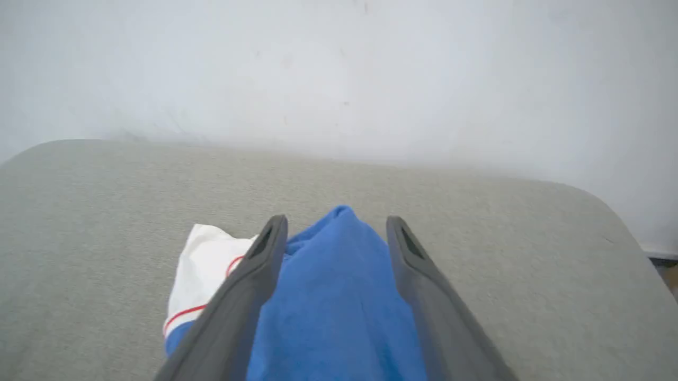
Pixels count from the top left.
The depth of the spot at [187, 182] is 391 mm.
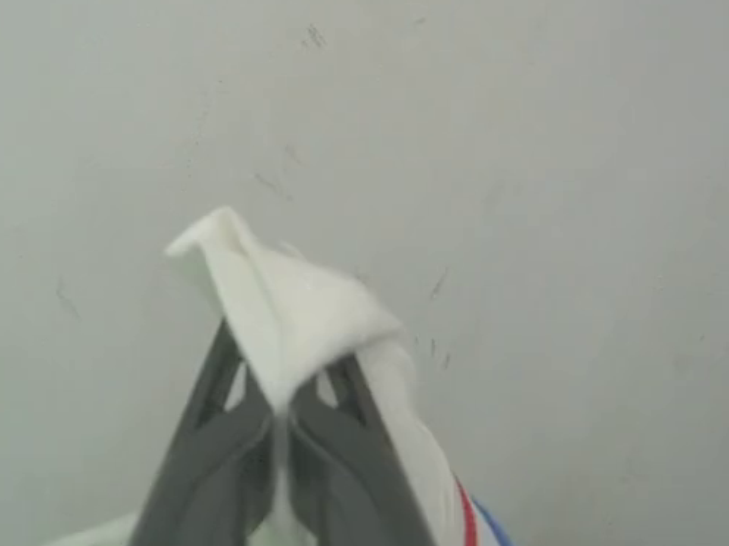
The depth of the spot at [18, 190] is 397 mm.
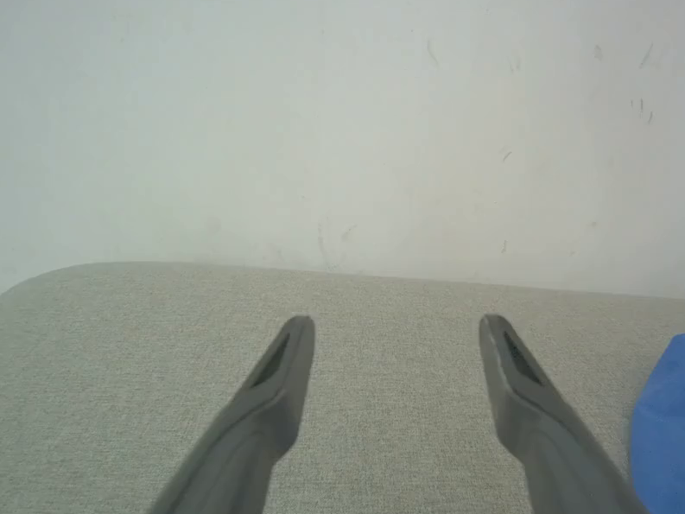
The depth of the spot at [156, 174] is 588 mm.
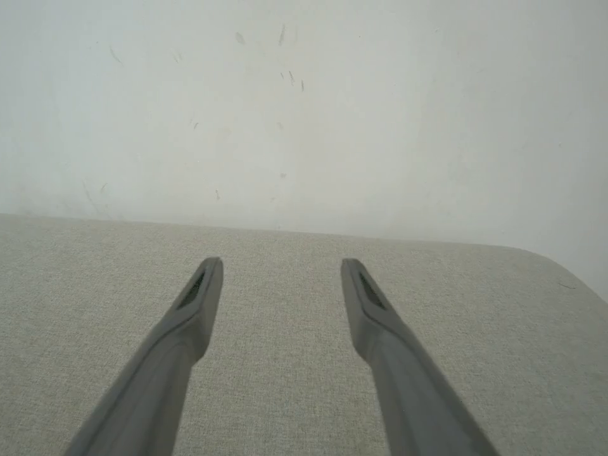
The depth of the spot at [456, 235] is 629 mm.
